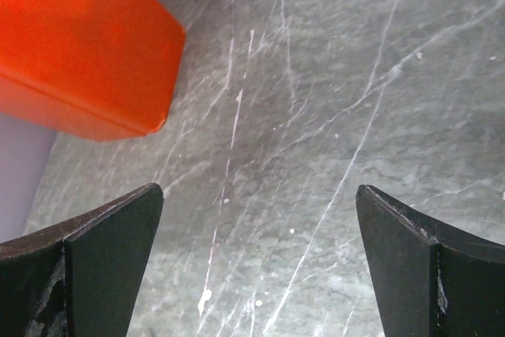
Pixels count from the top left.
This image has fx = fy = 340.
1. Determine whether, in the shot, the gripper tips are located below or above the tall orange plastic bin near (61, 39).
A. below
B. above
A. below
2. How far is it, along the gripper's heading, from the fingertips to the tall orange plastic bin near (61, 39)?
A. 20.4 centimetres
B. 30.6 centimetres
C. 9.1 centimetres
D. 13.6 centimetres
B. 30.6 centimetres
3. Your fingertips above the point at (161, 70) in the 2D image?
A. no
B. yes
A. no
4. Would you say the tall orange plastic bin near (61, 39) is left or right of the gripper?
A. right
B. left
B. left
